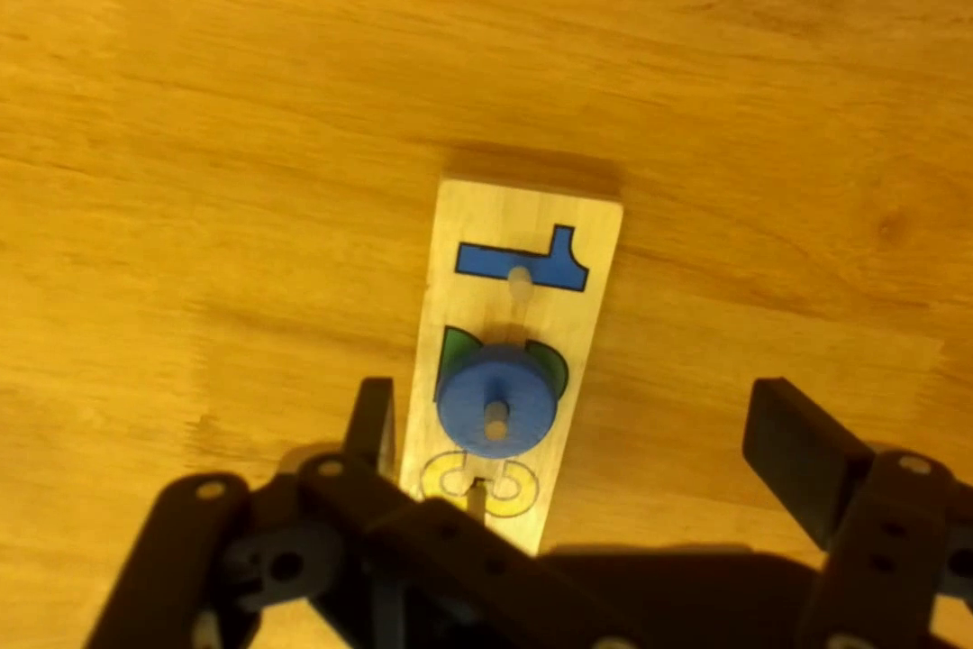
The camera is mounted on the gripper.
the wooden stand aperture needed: 5.3 centimetres.
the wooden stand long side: 10.8 centimetres.
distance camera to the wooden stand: 20.2 centimetres.
